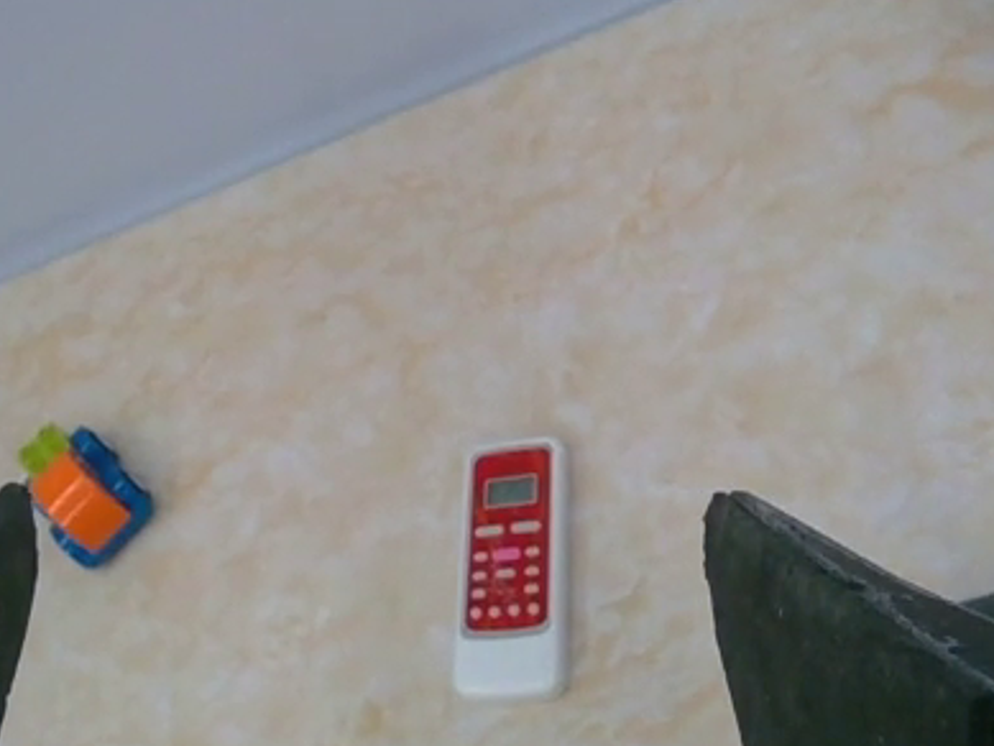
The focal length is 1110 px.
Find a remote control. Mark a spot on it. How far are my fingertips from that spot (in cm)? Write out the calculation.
Where the fingertips would meet: at (367, 510), depth ≈ 14.9 cm
Remote control: at (512, 604), depth ≈ 52.7 cm
Ahead = object depth − fingertip depth = 52.7 − 14.9 = 37.8 cm
Right of the fingertips ≈ 5.9 cm
Down from the fingertips ≈ 9.7 cm
Total distance = √(ahead² + right² + down²) = √(37.8² + 5.9² + 9.7²) = 39.5 cm
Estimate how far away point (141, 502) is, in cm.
66.7
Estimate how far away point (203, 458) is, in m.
0.69
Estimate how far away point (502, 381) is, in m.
0.62
